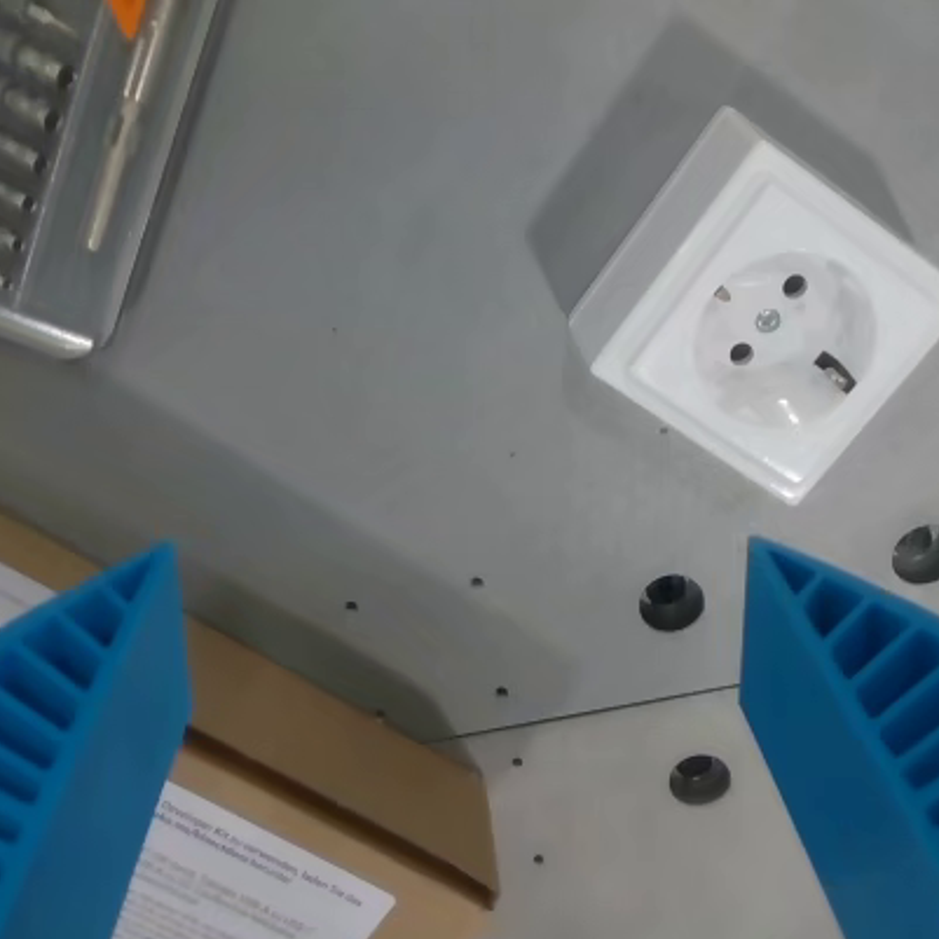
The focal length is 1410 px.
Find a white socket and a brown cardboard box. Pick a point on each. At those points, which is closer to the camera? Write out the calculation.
White socket: at (755, 300), depth ≈ 32.7 cm
Brown cardboard box: at (279, 752), depth ≈ 36.4 cm
Compare the depths: 32.7 < 36.4
Closer to the camera: white socket
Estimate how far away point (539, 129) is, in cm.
34.1
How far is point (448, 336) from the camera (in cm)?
36.4
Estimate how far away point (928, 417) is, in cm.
37.6
